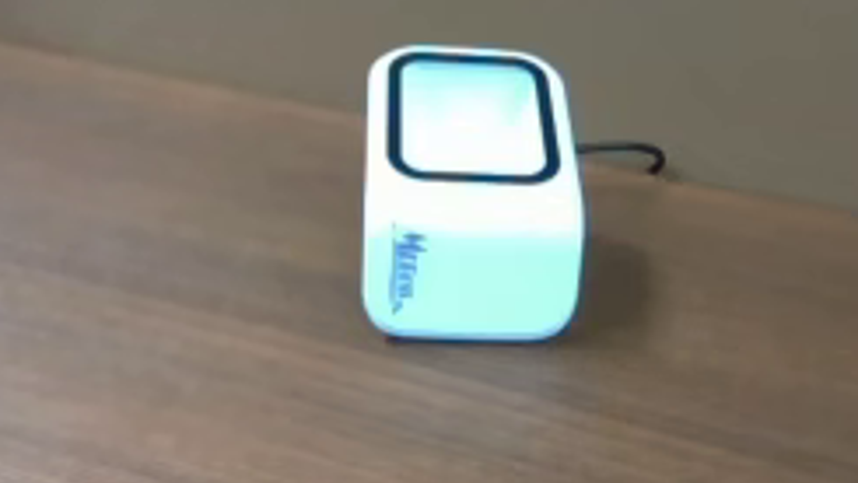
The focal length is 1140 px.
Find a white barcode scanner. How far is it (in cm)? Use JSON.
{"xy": [471, 271], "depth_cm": 45.9}
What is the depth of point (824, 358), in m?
0.49
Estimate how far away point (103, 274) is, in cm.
49.3
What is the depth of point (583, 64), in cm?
63.5
